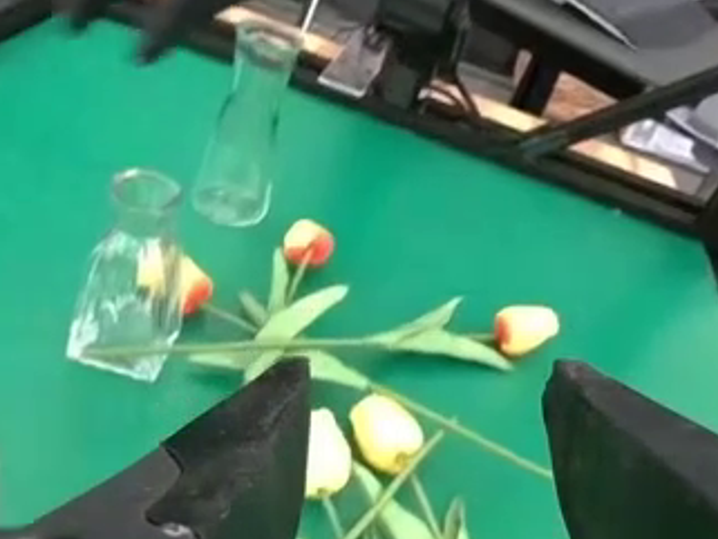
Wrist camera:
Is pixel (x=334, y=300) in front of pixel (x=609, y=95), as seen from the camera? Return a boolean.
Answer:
true
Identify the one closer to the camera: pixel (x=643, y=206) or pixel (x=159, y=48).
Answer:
pixel (x=159, y=48)
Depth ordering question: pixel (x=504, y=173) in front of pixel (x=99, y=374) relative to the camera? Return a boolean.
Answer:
false
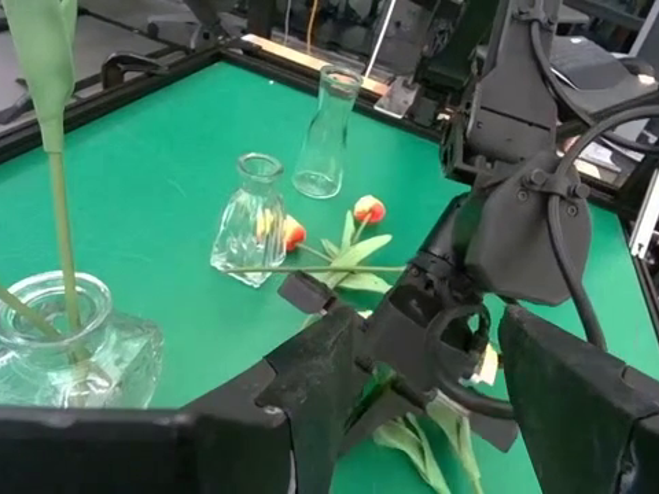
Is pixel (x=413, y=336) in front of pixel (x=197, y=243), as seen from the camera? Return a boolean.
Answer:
true
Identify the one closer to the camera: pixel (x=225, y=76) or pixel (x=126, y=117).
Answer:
pixel (x=126, y=117)
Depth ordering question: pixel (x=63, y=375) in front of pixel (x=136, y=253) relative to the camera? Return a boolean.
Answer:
true
